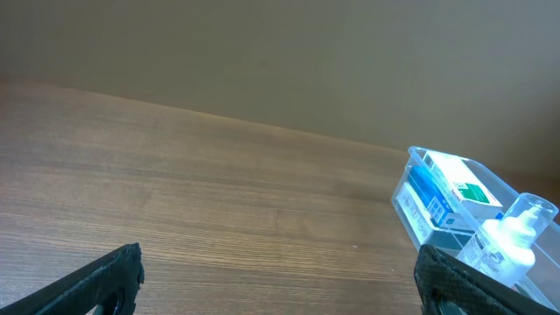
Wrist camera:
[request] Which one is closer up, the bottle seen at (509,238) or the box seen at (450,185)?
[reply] The bottle is closer to the camera.
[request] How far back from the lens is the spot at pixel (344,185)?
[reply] The camera is 49.0cm from the spot at pixel (344,185).
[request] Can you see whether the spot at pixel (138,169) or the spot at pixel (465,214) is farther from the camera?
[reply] Farther: the spot at pixel (138,169)
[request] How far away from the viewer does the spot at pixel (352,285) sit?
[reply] Approximately 31.2cm.
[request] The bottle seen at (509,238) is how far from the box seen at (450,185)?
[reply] About 9.7cm.
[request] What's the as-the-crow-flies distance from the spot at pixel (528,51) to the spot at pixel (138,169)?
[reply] About 77.9cm apart.
